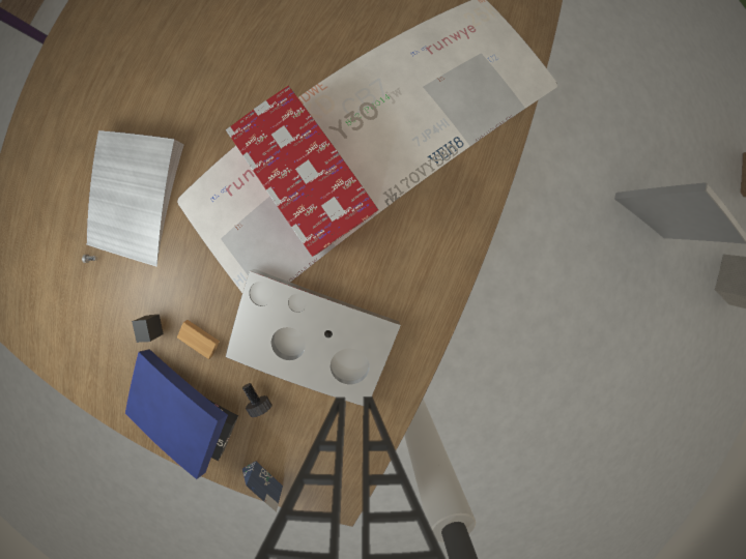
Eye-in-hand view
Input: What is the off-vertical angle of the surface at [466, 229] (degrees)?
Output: 90 deg
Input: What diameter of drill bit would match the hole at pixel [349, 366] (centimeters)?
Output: 5.3 cm
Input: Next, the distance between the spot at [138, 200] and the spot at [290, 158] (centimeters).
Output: 25.5 cm
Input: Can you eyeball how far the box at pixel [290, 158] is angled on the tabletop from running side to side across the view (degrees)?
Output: 55 deg
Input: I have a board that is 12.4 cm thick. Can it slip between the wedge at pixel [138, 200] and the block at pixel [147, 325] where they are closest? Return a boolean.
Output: False
